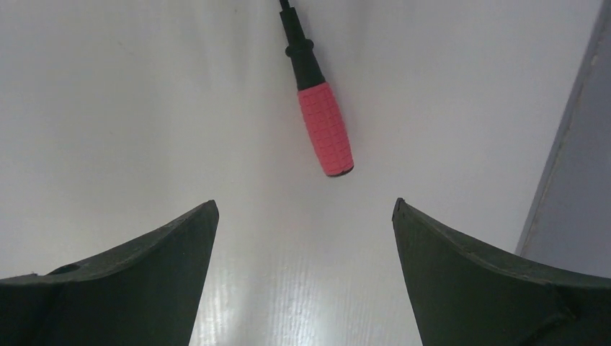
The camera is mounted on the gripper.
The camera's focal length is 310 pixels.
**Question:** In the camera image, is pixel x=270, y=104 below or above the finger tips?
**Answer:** above

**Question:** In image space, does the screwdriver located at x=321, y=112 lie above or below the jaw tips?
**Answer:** above

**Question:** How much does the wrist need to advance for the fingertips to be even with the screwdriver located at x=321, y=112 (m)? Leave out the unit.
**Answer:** 0.060

